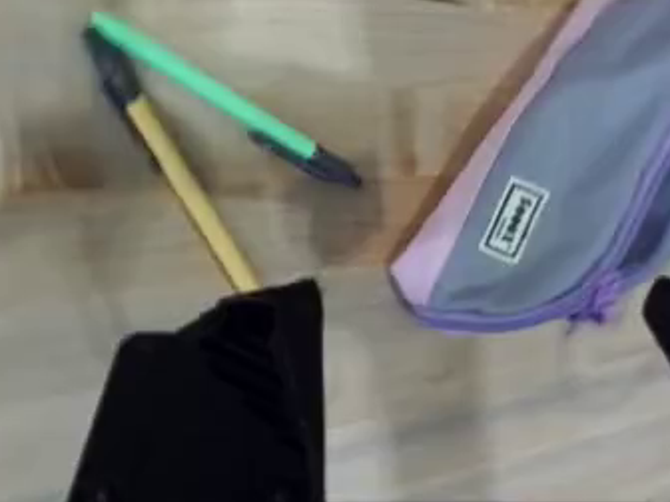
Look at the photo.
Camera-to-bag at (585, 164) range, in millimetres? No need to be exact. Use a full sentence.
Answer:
The bag at (585, 164) has a depth from the camera of 360 millimeters.
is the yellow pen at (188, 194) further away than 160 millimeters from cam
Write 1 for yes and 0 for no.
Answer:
1
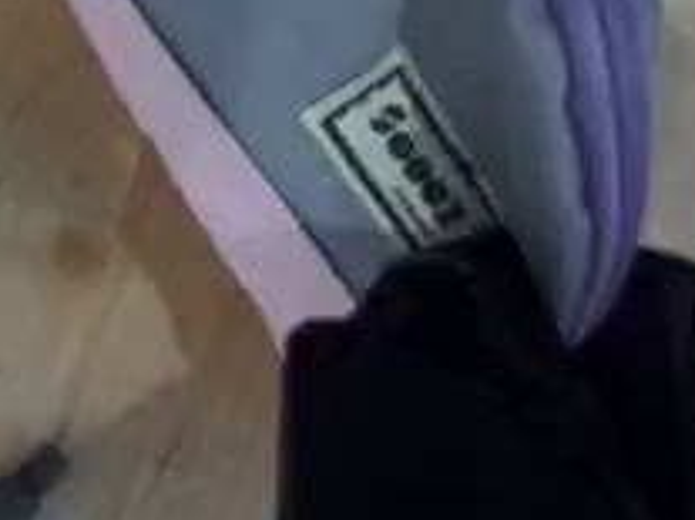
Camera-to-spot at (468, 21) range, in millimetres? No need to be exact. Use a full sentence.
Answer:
The spot at (468, 21) has a depth from the camera of 174 millimeters.
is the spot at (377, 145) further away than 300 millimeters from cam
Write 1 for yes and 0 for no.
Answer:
0
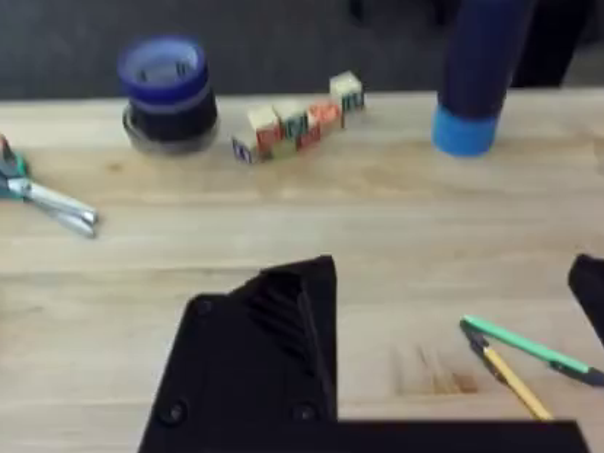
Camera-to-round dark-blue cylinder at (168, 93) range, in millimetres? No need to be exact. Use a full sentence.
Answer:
The round dark-blue cylinder at (168, 93) has a depth from the camera of 580 millimeters.
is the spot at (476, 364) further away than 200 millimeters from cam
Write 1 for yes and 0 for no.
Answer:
1
